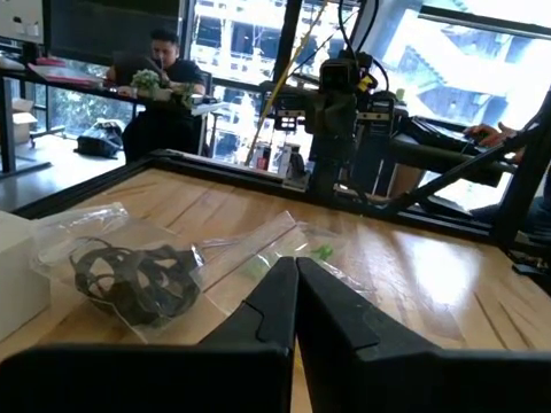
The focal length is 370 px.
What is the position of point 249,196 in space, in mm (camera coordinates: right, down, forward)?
(-50, -18, 705)

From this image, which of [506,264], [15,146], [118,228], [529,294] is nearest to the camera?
[118,228]

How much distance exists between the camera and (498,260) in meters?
0.676

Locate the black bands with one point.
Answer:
[138, 281]

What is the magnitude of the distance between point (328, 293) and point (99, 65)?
3.243m

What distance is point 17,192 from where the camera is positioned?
2646 mm

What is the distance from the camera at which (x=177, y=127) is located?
2.562 meters

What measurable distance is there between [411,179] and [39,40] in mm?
2780

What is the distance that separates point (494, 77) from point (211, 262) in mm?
2976

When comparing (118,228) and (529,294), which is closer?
(118,228)

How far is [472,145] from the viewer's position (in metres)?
1.215

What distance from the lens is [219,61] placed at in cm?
284.0

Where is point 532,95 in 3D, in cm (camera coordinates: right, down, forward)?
(185.4, -80.0, 274.0)

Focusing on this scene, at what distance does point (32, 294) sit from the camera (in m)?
0.304

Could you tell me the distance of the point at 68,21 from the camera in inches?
107.85

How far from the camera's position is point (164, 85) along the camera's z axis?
2532mm

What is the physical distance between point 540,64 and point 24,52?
368.3 cm

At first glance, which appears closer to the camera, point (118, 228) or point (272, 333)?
point (272, 333)
